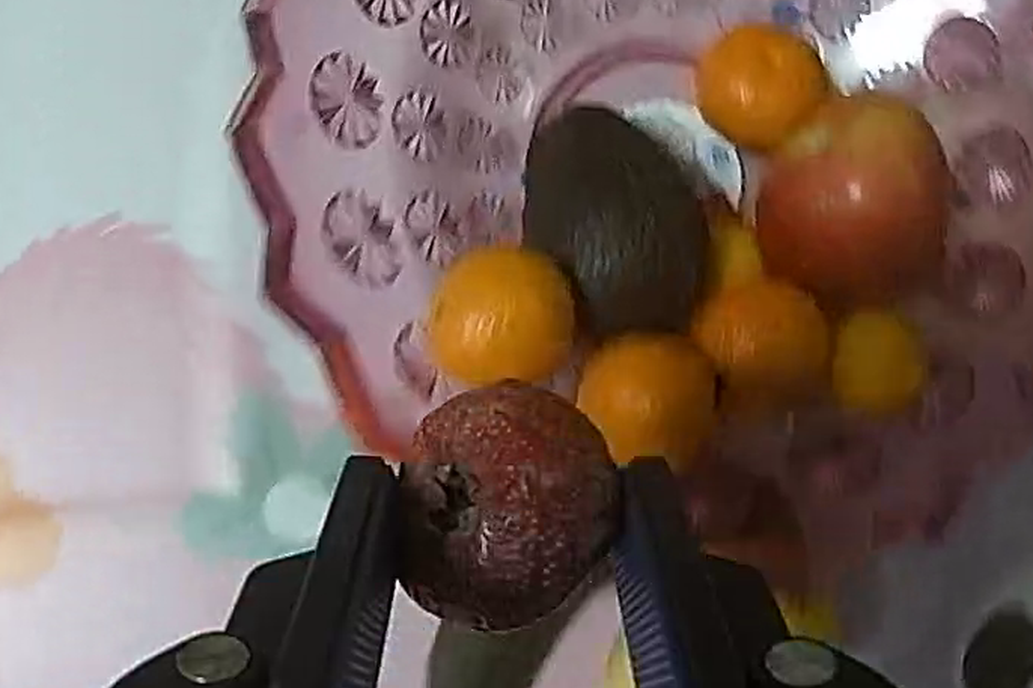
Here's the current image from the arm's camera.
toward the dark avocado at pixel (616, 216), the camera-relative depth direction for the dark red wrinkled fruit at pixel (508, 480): farther
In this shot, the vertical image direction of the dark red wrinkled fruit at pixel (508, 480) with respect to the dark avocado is down.
